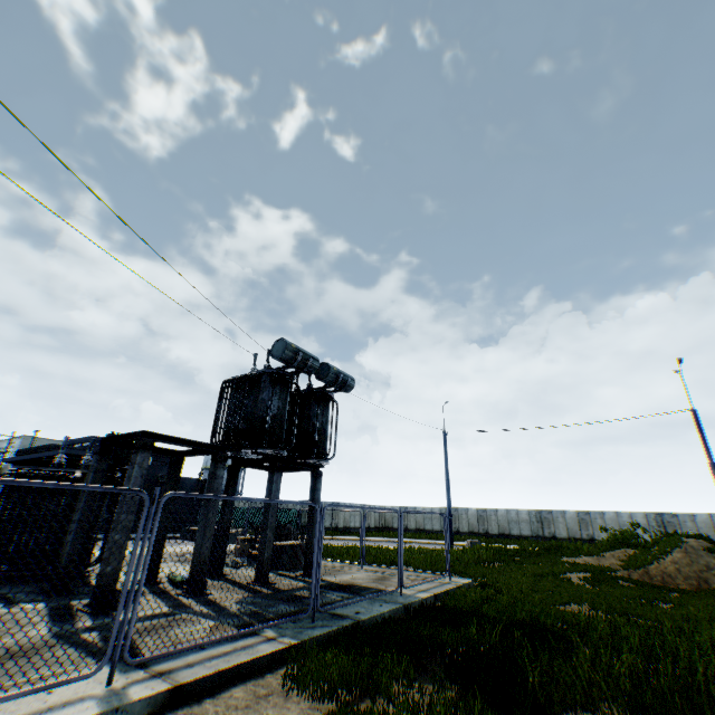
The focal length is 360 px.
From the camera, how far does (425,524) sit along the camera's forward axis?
1901 inches

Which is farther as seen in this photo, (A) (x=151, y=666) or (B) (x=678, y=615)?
(B) (x=678, y=615)

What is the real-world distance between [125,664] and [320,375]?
10.1 metres

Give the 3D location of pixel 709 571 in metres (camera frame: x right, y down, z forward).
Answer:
(12.90, 7.83, 13.09)

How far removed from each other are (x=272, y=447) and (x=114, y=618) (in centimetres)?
736

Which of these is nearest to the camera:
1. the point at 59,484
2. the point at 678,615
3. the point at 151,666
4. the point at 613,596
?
the point at 59,484

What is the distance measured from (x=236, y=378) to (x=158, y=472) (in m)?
27.4

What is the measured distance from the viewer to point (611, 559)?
15156mm

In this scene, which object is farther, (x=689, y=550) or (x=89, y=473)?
(x=689, y=550)

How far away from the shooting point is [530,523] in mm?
41625

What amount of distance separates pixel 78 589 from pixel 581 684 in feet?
36.0

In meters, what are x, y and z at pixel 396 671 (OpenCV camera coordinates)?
(0.55, 4.49, 5.11)

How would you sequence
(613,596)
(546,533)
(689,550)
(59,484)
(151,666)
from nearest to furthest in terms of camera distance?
1. (59,484)
2. (151,666)
3. (613,596)
4. (689,550)
5. (546,533)

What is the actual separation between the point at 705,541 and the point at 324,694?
19302 millimetres

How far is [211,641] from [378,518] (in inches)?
1945

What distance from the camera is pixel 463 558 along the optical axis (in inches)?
610

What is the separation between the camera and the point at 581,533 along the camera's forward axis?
3869 cm

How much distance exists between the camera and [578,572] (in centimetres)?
1343

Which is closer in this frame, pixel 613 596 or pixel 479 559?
pixel 613 596

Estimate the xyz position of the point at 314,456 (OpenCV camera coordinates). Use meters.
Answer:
(-1.62, 3.72, 13.46)

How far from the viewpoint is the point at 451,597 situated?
9.99m

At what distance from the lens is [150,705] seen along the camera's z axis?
4.08 m

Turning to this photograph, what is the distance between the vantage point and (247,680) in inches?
193
